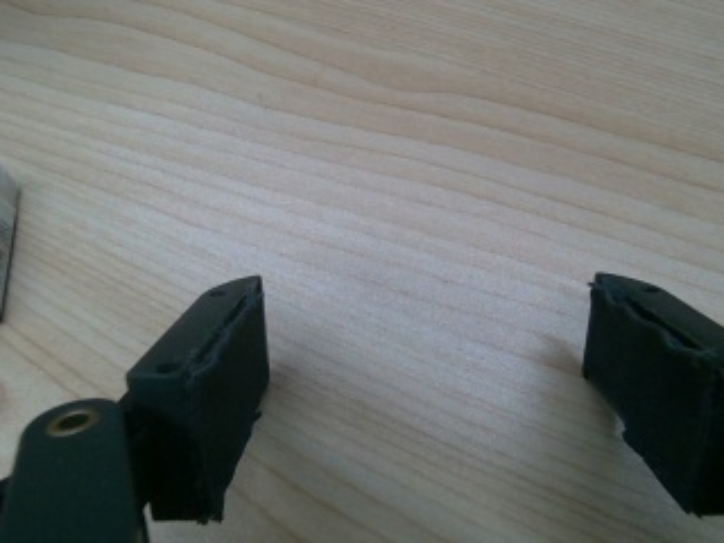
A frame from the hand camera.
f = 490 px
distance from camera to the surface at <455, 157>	13.5 centimeters
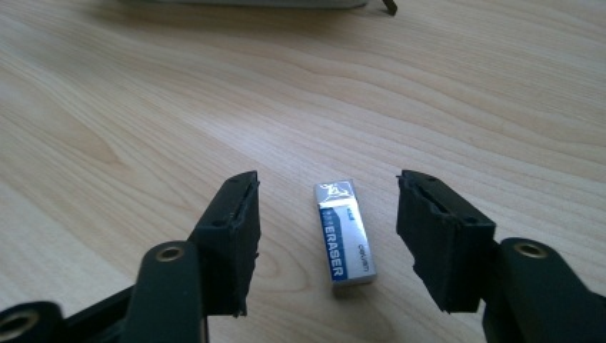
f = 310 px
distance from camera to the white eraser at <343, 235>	12.4 centimeters
